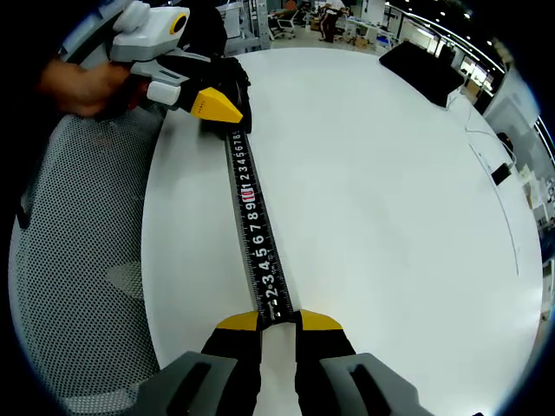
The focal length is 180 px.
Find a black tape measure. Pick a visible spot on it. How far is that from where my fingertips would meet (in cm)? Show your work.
Where the fingertips would meet: pixel (284, 303), depth ≈ 12.5 cm
Black tape measure: pixel (263, 264), depth ≈ 12.0 cm
Forward = object depth - fingertip depth = 12.0 - 12.5 = -0.5 cm
Right of the fingertips ≈ -1.5 cm
Down from the fingertips ≈ -3.2 cm
Distance = √(forward² + right² + down²) = √((-0.5)² + (-1.5)² + (-3.2)²) = 3.6 cm
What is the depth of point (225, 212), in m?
0.158
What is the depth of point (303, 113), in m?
0.205
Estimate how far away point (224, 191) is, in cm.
16.6
